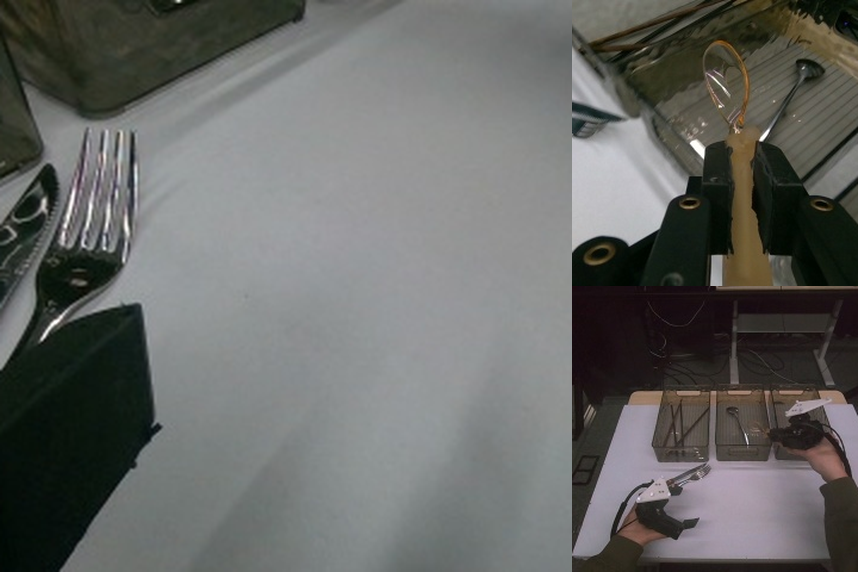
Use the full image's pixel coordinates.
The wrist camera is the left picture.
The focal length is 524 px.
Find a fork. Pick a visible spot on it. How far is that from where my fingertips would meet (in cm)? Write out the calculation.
Where the fingertips would meet: pixel (402, 323), depth ≈ 11.4 cm
Fork: pixel (89, 226), depth ≈ 17.2 cm
Ahead = object depth - fingertip depth = 17.2 - 11.4 = 5.8 cm
Right of the fingertips ≈ -9.8 cm
Down from the fingertips ≈ -2.8 cm
Distance = √(ahead² + right² + down²) = √(5.8² + (-9.8)² + (-2.8)²) = 11.7 cm
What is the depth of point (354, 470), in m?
0.133
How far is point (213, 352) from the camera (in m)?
0.149
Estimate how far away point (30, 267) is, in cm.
15.8
